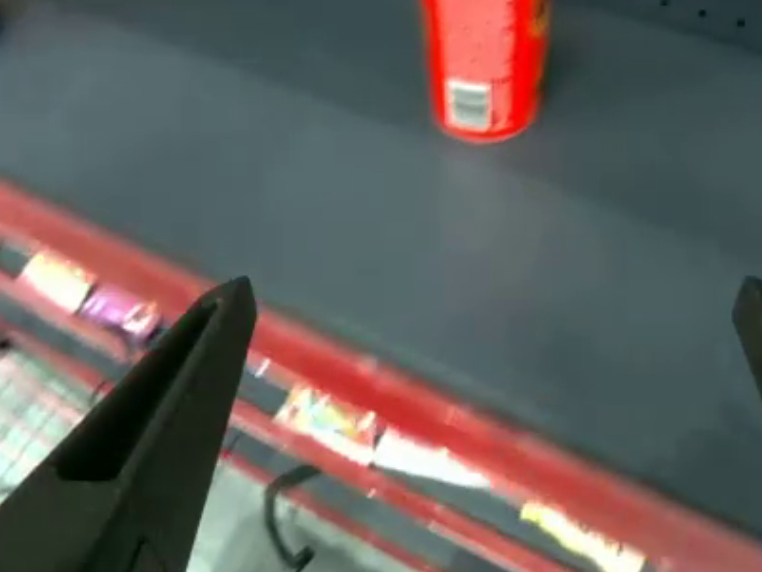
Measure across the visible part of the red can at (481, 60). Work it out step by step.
Actual size ~ 6.1 cm
Edges: (430, 60), (544, 60)
Size in the image = 544 - 430 = 114 px
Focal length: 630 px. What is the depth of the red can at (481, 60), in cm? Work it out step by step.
Distance from the camera = focal length * actual size / size in the image = 630 * 6.1 / 114 = 33.7 cm
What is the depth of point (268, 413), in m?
0.734
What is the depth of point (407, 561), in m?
1.025
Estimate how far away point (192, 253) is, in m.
0.347
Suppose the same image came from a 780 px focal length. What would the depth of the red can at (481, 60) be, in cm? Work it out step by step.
Distance from the camera = focal length * actual size / size in the image = 780 * 6.1 / 114 = 41.7 cm
